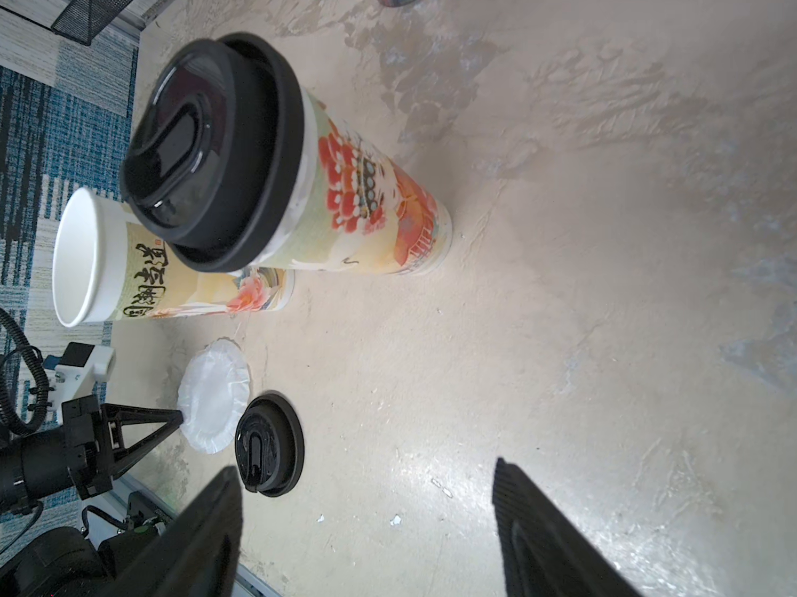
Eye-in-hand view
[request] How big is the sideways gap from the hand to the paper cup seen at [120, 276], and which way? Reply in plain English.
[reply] The lateral offset of the paper cup seen at [120, 276] from the gripper fingertips is 16.4 cm to the left.
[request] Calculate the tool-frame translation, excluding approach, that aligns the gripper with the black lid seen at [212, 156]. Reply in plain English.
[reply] The in-plane displacement from the gripper axis to the black lid seen at [212, 156] amounts to 5.5 cm to the left and 6.9 cm up.
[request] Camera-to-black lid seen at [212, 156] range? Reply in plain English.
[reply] The depth of the black lid seen at [212, 156] is 12.4 cm.
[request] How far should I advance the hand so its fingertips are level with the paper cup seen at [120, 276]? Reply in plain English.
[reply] Counting only the direction the gripper points, the paper cup seen at [120, 276] is ahead of the jaw tips by 14.9 cm.
